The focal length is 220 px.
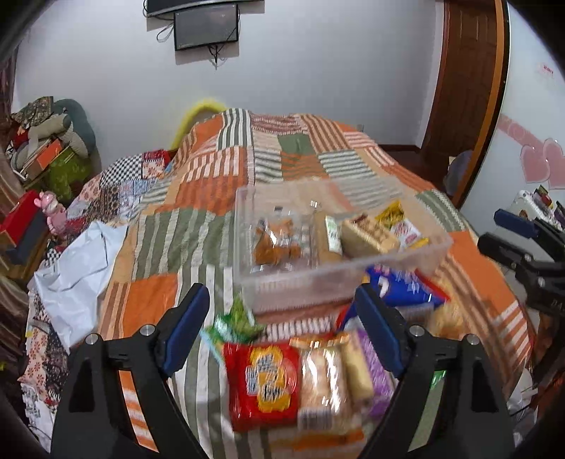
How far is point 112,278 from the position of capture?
0.281 meters

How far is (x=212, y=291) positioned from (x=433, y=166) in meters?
2.330

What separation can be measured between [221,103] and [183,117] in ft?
0.905

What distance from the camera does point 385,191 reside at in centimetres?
32.5

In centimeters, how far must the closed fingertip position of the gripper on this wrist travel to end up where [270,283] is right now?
6.2

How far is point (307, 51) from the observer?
111.3 centimetres

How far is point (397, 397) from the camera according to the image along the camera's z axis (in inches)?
1.62

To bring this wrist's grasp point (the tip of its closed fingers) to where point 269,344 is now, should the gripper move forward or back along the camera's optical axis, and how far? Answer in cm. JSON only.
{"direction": "forward", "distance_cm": 5.8}

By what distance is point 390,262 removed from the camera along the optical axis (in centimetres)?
20.2

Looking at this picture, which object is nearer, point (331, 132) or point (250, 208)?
point (250, 208)

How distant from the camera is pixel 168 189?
0.474 meters

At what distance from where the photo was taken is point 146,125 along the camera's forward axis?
114.6 centimetres

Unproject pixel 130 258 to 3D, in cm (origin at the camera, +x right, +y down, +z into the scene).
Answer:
(-25.7, 5.1, 29.8)

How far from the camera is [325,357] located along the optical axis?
145 mm

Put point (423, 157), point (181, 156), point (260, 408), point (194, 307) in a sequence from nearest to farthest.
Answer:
1. point (194, 307)
2. point (260, 408)
3. point (181, 156)
4. point (423, 157)

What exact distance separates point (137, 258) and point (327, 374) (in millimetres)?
320

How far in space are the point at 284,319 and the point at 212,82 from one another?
144.8cm

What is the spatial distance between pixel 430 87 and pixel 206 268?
2439 millimetres

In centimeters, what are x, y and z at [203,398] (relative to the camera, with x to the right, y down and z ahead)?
(-7.6, 16.3, 14.9)

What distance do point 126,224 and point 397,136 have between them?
2.281 metres

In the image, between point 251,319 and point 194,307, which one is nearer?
point 194,307

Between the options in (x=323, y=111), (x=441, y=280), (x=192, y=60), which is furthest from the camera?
(x=323, y=111)

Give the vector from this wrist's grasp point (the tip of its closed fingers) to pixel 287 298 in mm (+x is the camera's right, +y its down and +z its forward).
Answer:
(4, 38, 85)

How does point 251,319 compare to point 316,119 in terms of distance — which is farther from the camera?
point 316,119

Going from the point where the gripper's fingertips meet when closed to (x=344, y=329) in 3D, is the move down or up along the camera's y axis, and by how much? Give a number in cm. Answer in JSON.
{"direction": "down", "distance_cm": 5.8}

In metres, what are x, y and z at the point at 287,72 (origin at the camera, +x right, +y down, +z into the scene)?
(0.027, -1.059, 1.208)

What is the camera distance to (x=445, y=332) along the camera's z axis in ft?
0.515
